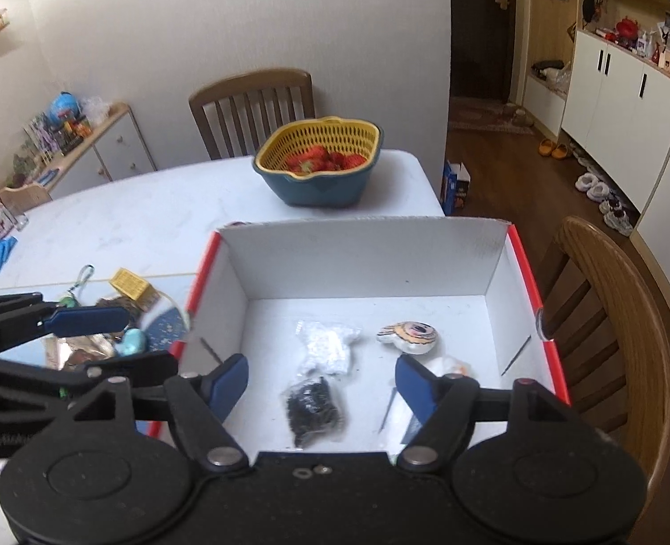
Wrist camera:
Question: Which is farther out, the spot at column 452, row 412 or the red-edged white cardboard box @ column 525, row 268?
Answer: the red-edged white cardboard box @ column 525, row 268

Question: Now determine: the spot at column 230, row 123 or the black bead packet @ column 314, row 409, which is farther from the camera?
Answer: the spot at column 230, row 123

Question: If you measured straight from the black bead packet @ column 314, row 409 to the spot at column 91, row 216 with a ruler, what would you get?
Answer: approximately 63.7 centimetres

